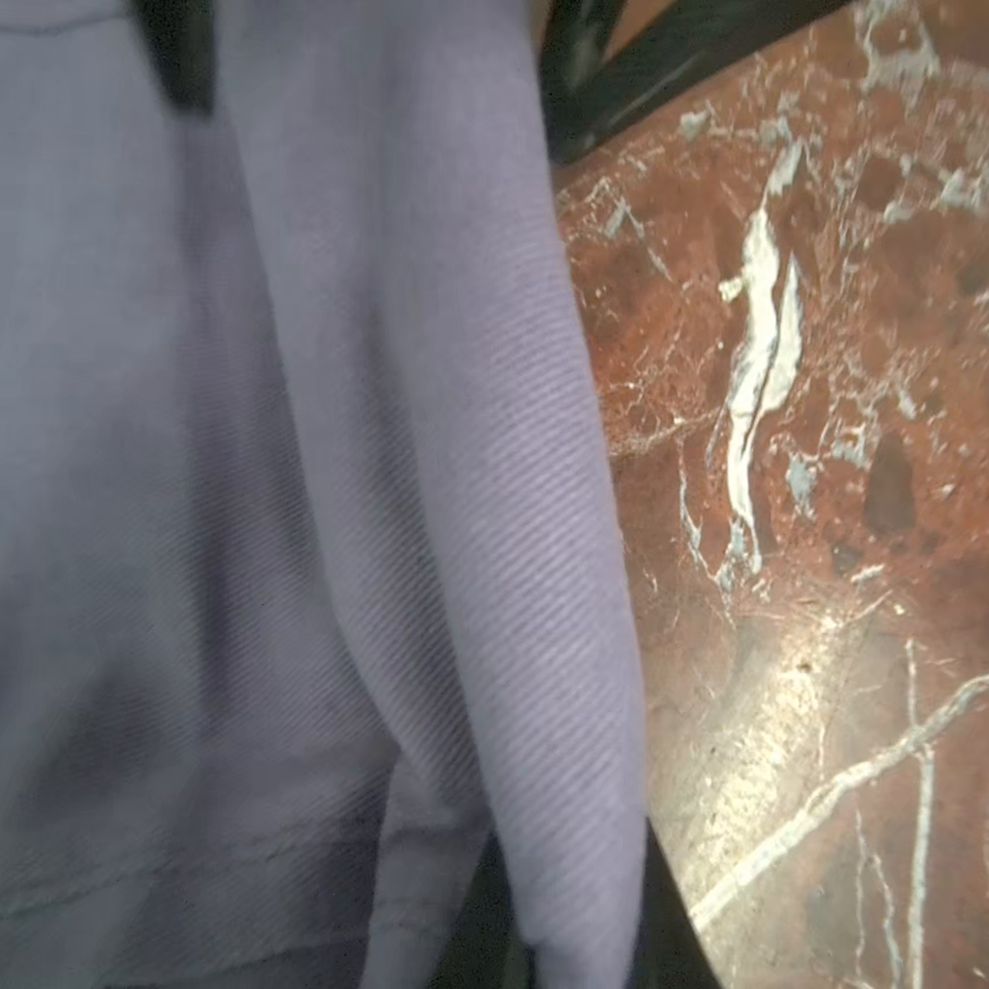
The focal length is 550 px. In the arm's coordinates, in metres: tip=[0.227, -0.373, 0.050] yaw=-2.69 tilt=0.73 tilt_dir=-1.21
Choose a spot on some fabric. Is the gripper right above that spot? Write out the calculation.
Fabric: at (209, 633)
Where the gripper would land: (567, 803)
Error right in the image ≈ -0.075 m
Error up in the image ≈ 0.027 m
Image right, in the arm's axes = (cos(yaw), sin(yaw)) = (cos(-2.69), sin(-2.69)) = (-0.900, -0.436)
Image up, in the arm's axes = (-sin(yaw), cos(yaw)) = (0.436, -0.900)
Move = error right × image right + error up × image up = -0.075 × (-0.900, -0.436) + 0.027 × (0.436, -0.900) = (0.079, 0.008) m
New position = tip + move = (0.227, -0.373) + (0.079, 0.008) = (0.306, -0.365) m
Distance to move = √(0.079² + 0.008²) = 0.079 m
Lined up (within 0.02 m)? 0.079 ≥ 0.02, so no
